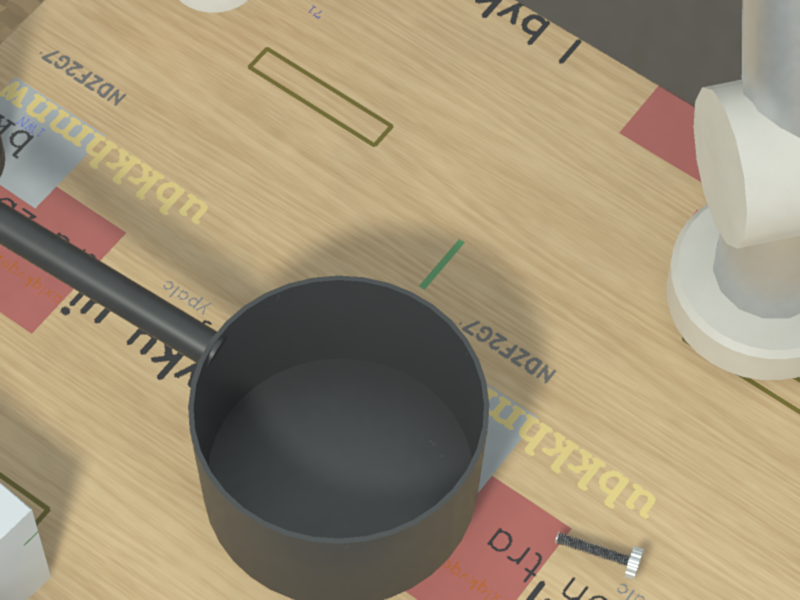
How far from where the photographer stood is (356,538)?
1.334m

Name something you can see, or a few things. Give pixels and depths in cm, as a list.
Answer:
- bolt [604,553]: 142.1 cm

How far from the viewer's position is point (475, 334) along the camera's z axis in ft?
4.943

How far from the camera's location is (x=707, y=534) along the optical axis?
144.1cm

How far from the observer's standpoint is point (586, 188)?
61.45 inches

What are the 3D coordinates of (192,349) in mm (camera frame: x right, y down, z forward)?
(-119, 28, 1395)

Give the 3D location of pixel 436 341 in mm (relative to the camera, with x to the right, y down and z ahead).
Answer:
(21, 24, 1430)

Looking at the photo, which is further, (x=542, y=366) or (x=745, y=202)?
(x=542, y=366)

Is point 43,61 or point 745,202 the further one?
point 43,61

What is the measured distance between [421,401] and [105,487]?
197mm

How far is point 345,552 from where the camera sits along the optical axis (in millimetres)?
1344

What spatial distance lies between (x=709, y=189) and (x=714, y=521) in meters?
0.200

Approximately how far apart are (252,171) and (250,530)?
297 millimetres

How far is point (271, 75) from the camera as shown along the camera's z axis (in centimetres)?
160.2

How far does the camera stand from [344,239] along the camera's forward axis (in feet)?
5.052

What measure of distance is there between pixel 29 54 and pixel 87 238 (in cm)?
14.9

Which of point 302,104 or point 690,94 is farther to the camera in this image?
point 690,94

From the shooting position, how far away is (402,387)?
58.39 inches
